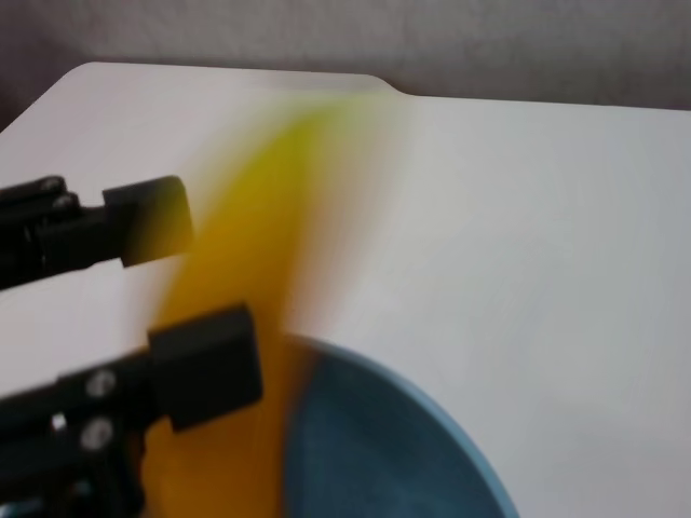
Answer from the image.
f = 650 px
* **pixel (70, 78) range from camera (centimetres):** 68.5
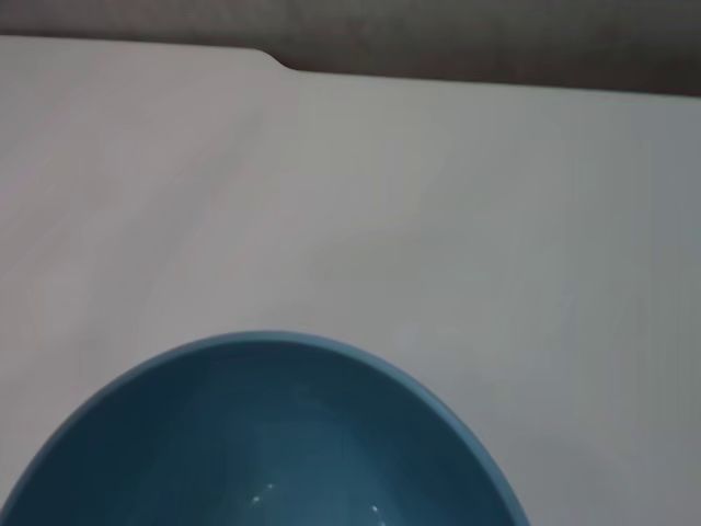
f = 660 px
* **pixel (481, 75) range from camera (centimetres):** 49.0
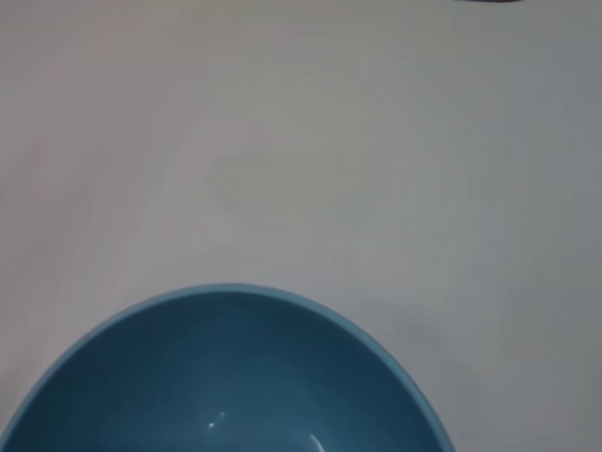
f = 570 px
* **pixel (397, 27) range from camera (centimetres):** 40.5
